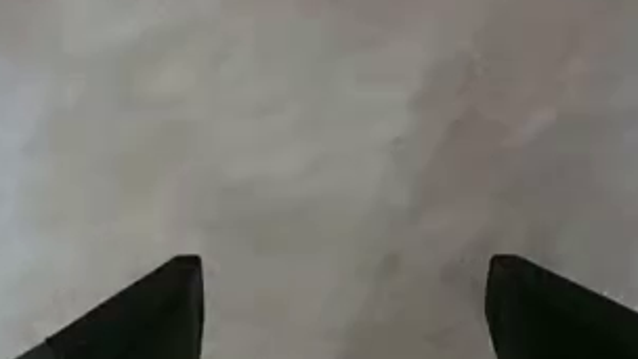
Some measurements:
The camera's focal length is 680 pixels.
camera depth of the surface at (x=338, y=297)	15.6 cm
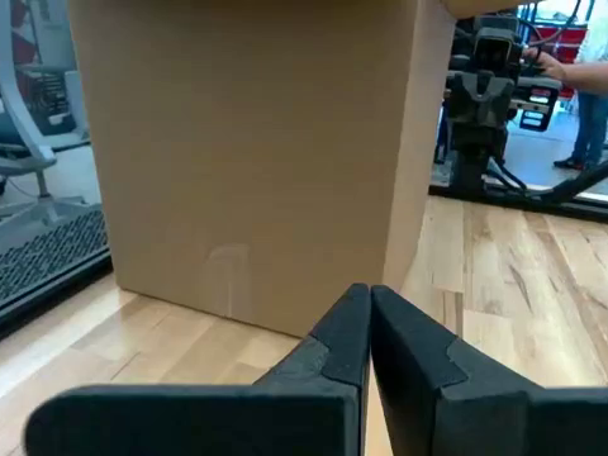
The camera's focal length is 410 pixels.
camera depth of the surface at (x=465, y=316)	37.7 cm
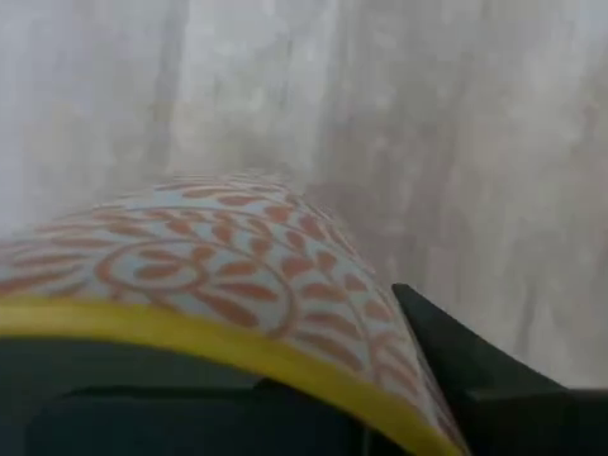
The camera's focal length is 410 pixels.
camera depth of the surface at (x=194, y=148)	14.4 cm
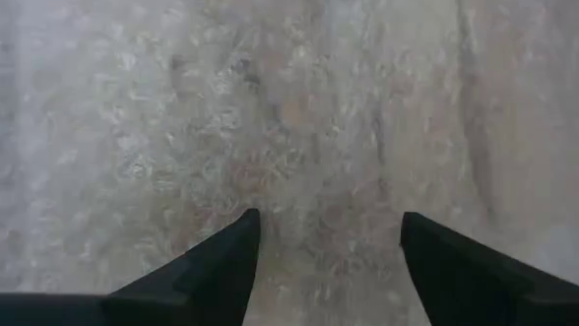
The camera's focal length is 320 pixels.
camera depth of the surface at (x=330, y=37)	11.1 cm
